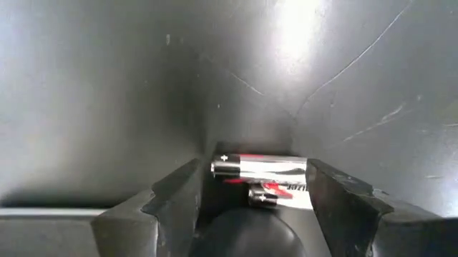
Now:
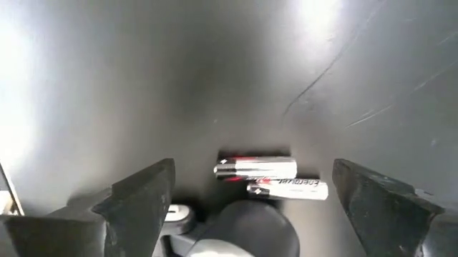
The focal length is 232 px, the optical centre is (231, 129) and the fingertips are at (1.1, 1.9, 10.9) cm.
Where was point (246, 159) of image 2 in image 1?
[251, 157]
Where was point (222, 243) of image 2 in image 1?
out of view
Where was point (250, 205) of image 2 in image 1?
[251, 215]
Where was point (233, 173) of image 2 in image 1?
[236, 173]
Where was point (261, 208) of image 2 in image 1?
[265, 220]
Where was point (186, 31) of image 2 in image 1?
out of view
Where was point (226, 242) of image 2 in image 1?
out of view
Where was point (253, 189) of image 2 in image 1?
[257, 195]
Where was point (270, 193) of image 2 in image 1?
[277, 201]
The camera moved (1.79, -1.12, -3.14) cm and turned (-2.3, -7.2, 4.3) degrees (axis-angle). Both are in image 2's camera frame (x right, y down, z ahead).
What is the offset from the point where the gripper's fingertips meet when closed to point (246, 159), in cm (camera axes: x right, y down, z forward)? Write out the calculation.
Same point in image 1: (251, 157)
Lens distortion: small
Without the rotation = (251, 157) rotated by (2.3, 7.2, -4.3) degrees = (282, 145)
Parallax in x = 282 - 246 = 36 px
Pixels from centre = 282 - 231 = 51 px
Depth = (focal length * move right - pixels from centre * move ahead) / parallax = (232 * 1.79 - 51 * (-3.14)) / 36 = (415.28 - (-160.14)) / 36 = 575.42 / 36 = 16.0 cm
Right of the camera = (x - centre x) * depth / focal length = (246 - 231) * 16.0 / 232 = 1.0 cm
Down from the camera = (y - centre y) * depth / focal length = (159 - 129) * 16.0 / 232 = 2.1 cm
Offset = (right, down, depth) - fingertips = (1.0, 2.1, 16.0) - (1.1, 1.9, 10.9) = (-0.1, 0.2, 5.1) cm
Between the fingers? no
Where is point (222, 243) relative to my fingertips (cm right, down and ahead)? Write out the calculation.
Same point in image 1: out of view, so can't triangulate
Estimated depth ~ 12.6 cm
Right of the camera = (x - centre x) * depth / focal length = (222 - 231) * 12.6 / 232 = -0.5 cm
Down from the camera = (y - centre y) * depth / focal length = (243 - 129) * 12.6 / 232 = 6.2 cm
Offset = (right, down, depth) - fingertips = (-0.5, 6.2, 12.6) - (1.1, 1.9, 10.9) = (-1.6, 4.3, 1.7) cm
Between the fingers? no
